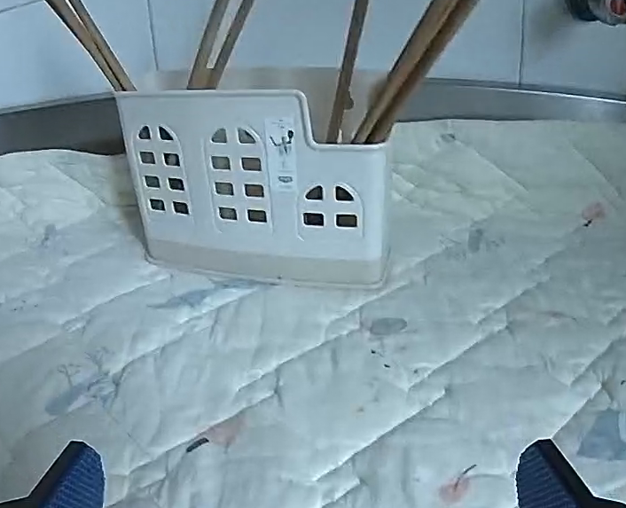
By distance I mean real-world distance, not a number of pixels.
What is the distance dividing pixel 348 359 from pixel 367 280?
7.8 cm

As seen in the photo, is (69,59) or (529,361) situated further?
(69,59)

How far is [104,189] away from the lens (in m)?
0.499

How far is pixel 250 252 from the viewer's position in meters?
0.390

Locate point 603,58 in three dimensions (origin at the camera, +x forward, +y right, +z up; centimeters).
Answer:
(42.3, 26.1, 18.2)

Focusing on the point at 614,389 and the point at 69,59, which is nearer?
the point at 614,389

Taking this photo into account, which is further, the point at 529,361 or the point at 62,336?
the point at 62,336

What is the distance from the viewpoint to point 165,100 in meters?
0.346

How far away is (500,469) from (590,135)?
12.48 inches

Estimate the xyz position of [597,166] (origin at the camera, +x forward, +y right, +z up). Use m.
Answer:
(0.439, 0.254, 0.082)

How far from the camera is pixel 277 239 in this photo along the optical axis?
1.242 ft

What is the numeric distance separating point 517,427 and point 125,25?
45.8cm

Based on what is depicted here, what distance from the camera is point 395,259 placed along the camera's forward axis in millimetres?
413

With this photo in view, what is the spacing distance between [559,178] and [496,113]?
8.1 centimetres

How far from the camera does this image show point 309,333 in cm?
34.1

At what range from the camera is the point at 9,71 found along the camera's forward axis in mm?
486

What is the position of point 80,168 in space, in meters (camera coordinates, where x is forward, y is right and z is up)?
(0.491, -0.224, 0.085)

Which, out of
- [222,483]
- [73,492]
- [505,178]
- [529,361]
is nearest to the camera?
[73,492]

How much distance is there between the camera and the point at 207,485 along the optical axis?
0.802 feet

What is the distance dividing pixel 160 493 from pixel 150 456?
2.6 centimetres

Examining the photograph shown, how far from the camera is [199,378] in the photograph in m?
0.311

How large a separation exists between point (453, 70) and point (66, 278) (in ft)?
1.218

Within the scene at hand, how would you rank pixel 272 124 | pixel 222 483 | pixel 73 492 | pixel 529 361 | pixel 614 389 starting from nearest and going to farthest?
pixel 73 492 → pixel 222 483 → pixel 614 389 → pixel 529 361 → pixel 272 124
